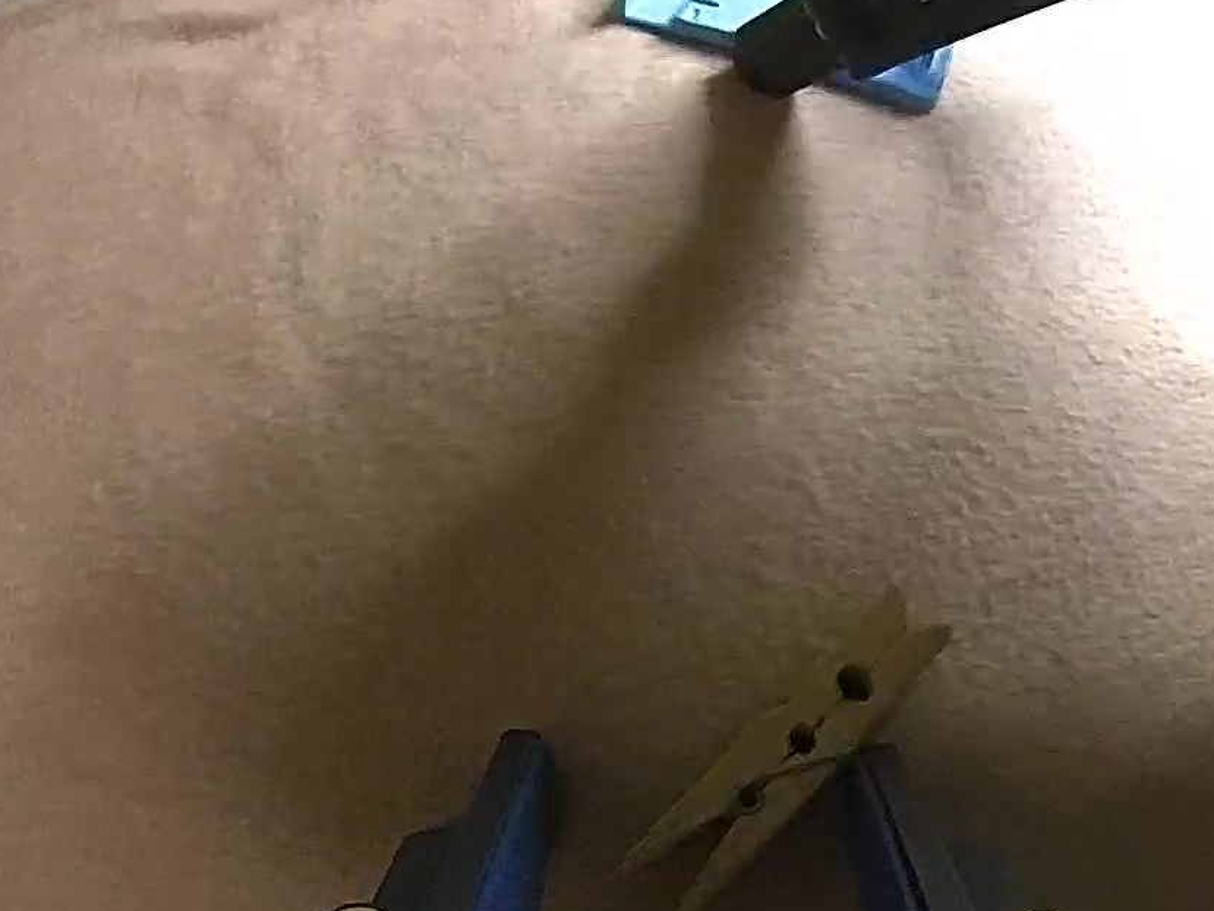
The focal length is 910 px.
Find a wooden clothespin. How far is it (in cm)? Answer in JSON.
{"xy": [788, 750], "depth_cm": 12.7}
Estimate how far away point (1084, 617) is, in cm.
14.4
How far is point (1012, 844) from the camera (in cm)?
12.8
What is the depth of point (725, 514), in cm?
14.5
